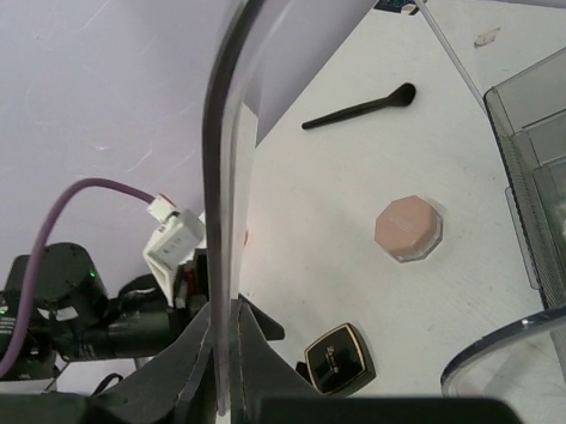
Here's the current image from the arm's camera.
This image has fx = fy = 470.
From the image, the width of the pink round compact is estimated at seven centimetres.
